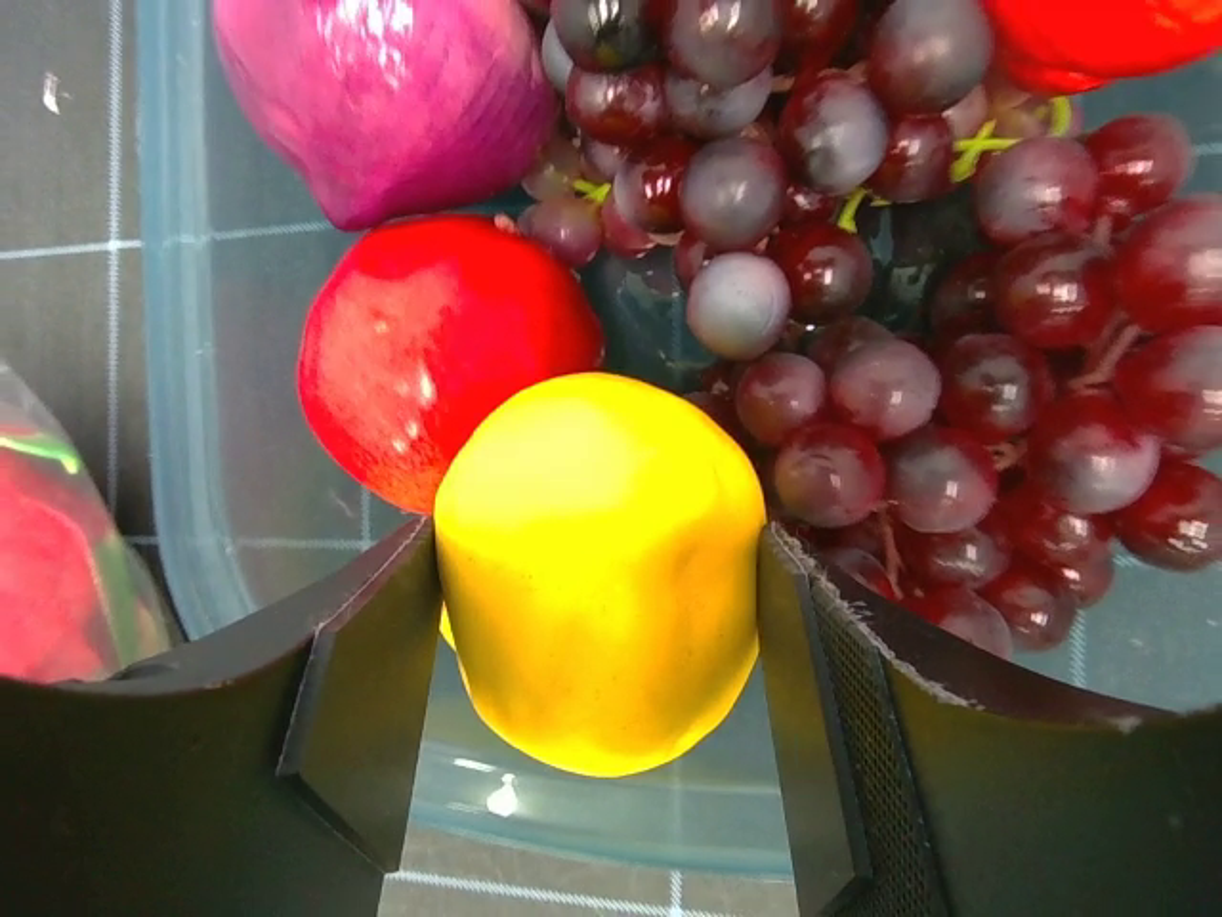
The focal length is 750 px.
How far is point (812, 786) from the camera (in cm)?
10.9
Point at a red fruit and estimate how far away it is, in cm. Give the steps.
Position in the image: (442, 373)
Edge pixels: (319, 442), (542, 248)
Span in pixels = √((542 - 319)² + (442 - 248)²) = 296 px
Real span ≈ 6.9 cm
Depth = focal length × real span / span in pixels = 750 × 6.9 / 296 = 17.5 cm
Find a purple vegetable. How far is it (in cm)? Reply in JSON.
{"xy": [380, 96], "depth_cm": 15.0}
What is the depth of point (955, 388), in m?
0.144
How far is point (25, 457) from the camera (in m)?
0.220
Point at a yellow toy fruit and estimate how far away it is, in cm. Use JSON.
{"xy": [596, 564], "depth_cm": 12.1}
